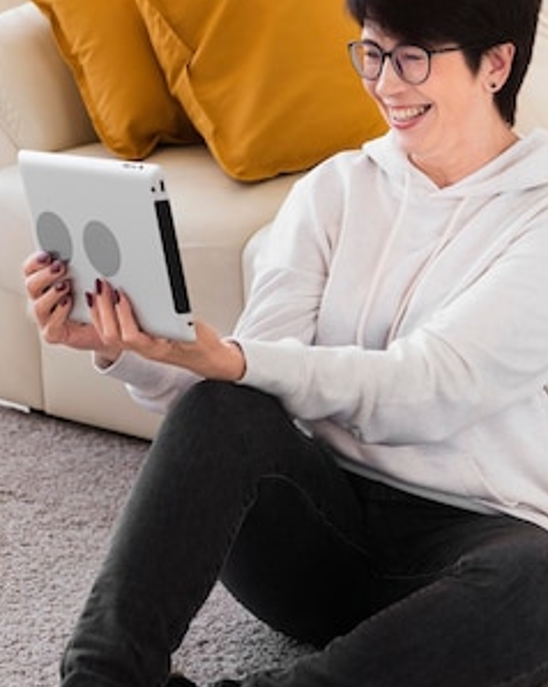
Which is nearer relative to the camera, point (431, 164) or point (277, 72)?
point (431, 164)

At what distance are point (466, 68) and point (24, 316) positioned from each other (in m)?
1.16

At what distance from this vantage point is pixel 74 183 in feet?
6.12

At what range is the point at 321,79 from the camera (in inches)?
113

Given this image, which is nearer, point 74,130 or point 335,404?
point 335,404

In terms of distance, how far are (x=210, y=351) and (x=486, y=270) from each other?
0.31 m

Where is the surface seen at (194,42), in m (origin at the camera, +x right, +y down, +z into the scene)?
(-0.11, -0.43, 2.91)

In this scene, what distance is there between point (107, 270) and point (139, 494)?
0.21m

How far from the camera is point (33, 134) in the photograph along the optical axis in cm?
302

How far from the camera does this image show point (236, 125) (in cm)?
286

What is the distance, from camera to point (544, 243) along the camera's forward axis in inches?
80.0

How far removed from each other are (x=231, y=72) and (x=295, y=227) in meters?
0.73

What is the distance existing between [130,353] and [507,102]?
474 millimetres

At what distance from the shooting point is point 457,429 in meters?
2.03

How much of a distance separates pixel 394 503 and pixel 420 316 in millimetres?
190

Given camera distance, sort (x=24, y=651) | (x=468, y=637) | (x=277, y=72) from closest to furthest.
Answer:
(x=468, y=637) → (x=24, y=651) → (x=277, y=72)

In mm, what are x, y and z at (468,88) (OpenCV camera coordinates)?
(195, -255, 2063)

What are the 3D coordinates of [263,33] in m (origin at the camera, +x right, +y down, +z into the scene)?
(-0.01, -0.44, 2.89)

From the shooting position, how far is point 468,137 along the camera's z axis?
209 centimetres

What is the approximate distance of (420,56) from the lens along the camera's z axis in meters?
2.03

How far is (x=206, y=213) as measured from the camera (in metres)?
2.75

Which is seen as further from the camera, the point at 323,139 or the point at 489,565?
the point at 323,139

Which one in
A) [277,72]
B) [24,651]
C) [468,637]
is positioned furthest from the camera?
[277,72]
